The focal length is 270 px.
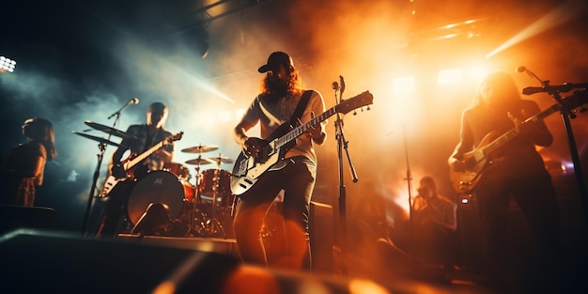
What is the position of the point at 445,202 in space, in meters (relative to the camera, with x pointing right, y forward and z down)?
(3.72, 6.57, 1.36)

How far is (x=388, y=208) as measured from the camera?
9.12 metres

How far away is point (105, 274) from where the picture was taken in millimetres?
407

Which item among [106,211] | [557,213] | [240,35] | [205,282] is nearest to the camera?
[205,282]

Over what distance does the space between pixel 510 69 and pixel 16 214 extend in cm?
1014

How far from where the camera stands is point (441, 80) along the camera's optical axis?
27.3 feet

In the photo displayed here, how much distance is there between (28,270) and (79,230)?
8927 millimetres

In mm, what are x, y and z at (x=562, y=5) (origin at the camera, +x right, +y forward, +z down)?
(6070, 6055, -3210)

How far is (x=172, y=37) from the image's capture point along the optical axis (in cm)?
825

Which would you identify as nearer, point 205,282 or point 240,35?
point 205,282

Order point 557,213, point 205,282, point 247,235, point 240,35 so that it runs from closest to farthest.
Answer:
point 205,282 < point 247,235 < point 557,213 < point 240,35

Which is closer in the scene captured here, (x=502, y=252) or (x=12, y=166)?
(x=502, y=252)

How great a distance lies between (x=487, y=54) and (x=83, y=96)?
1220cm

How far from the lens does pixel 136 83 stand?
915 cm

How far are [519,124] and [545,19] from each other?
536 centimetres

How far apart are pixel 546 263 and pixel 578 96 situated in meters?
1.84

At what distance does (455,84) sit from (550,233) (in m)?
6.66

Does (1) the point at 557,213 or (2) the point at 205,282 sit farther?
(1) the point at 557,213

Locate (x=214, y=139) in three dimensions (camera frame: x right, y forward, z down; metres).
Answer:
(-3.09, 10.43, -0.29)

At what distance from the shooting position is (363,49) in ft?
25.7

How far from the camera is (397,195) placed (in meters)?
9.03

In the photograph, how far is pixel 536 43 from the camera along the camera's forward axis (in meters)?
7.03

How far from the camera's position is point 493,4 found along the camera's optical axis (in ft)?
20.0
